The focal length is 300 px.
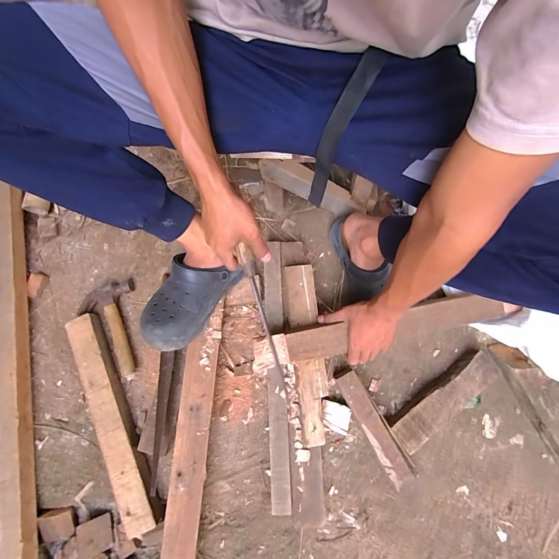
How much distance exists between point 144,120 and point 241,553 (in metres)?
0.759

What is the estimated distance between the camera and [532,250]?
293 millimetres

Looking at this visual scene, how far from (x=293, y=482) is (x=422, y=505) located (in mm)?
264

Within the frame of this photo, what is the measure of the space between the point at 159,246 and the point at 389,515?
2.535ft

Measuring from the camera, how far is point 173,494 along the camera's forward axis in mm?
550

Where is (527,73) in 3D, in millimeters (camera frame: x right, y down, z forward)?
(153, -127, 187)

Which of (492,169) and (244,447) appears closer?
(492,169)

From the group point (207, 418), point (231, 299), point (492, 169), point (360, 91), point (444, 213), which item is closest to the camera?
point (492, 169)

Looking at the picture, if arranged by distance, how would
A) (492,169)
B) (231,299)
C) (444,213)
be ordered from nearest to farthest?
(492,169)
(444,213)
(231,299)

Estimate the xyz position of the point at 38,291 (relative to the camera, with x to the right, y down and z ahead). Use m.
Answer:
(-0.578, 0.028, 0.724)

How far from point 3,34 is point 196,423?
0.603 meters

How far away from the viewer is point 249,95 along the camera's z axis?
0.382m

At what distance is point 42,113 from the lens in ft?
1.052

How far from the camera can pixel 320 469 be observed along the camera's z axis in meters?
0.586

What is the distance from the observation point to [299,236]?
74.8 centimetres

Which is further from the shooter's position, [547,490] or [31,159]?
[547,490]

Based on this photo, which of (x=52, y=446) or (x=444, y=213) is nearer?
(x=444, y=213)

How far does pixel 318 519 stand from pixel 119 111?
72.3cm

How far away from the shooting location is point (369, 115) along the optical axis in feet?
1.129

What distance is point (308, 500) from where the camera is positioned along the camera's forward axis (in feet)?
1.868

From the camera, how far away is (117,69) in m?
0.351

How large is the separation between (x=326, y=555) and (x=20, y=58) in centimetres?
87.9

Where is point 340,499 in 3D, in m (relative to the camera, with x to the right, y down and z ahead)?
(0.123, 0.442, 0.607)
